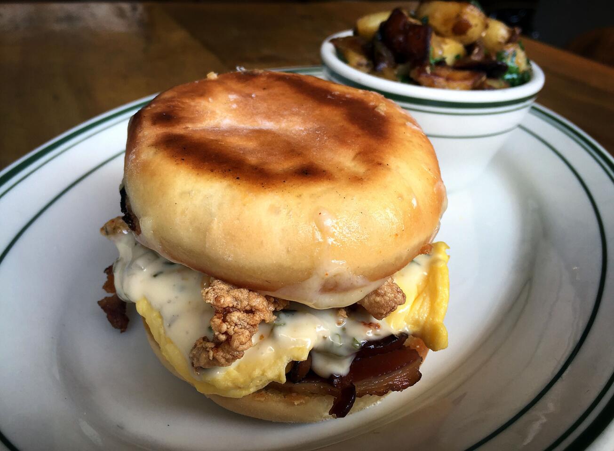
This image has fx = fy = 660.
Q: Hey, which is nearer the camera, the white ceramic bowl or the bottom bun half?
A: bottom bun half
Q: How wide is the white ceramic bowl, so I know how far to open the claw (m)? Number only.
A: 0.090
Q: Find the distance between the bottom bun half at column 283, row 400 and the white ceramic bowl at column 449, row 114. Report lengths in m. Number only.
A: 0.153
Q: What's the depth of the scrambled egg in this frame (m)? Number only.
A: 0.200
